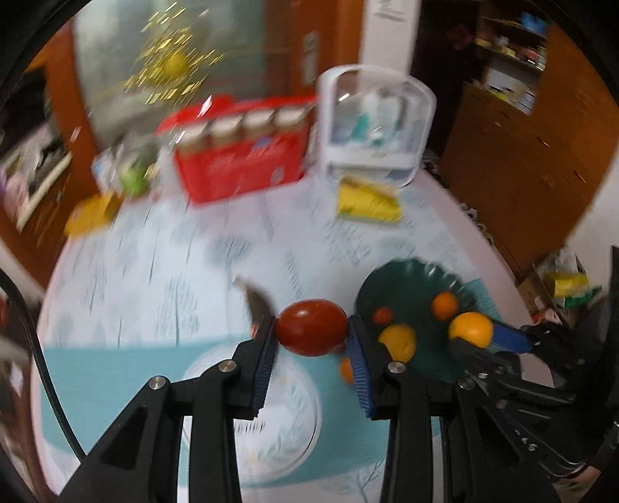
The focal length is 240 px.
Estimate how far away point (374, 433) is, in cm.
24.6
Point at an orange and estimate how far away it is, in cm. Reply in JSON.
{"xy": [443, 306], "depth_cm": 32.8}
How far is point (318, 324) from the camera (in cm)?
10.3
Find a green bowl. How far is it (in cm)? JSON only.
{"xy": [405, 287], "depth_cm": 38.2}
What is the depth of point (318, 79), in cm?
50.3
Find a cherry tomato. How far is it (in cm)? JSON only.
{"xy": [383, 317], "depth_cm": 32.6}
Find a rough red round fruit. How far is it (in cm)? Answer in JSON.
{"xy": [310, 327], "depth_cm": 10.2}
